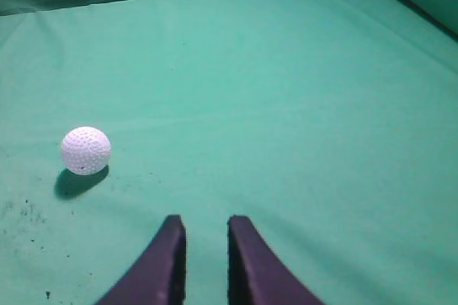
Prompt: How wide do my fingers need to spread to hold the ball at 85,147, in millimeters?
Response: 37 millimeters.

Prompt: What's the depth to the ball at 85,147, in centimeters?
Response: 31.8 centimeters.

